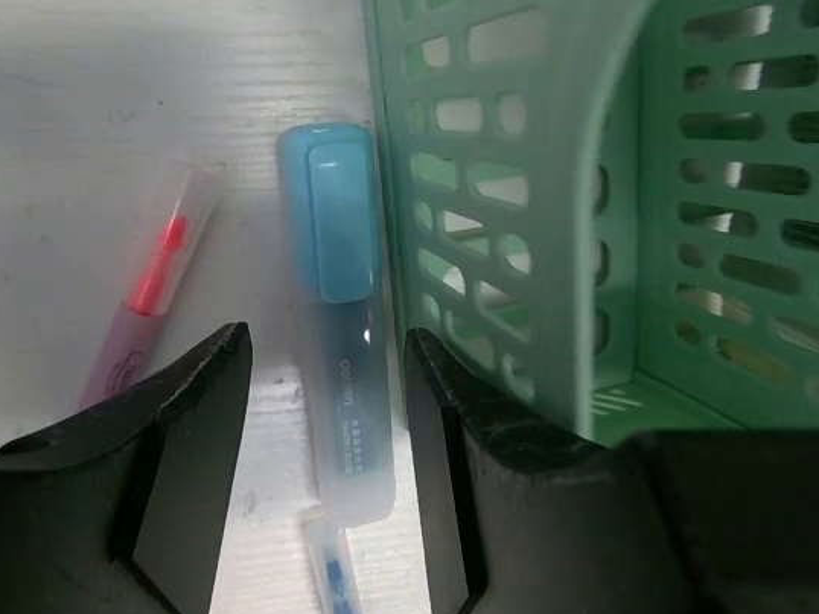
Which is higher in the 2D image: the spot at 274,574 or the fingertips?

In the 2D image, the fingertips appear higher than the spot at 274,574.

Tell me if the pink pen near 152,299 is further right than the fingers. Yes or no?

no

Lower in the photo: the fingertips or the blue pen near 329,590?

The blue pen near 329,590 is lower in the photo.

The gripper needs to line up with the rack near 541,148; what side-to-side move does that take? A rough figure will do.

About 0.04 m right, I think.

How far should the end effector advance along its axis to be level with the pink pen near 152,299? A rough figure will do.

Approximately 0.01 m.

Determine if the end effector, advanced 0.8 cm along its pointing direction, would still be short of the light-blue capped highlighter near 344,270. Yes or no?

yes

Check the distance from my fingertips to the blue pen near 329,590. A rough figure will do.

Around 0.10 m, I'd say.

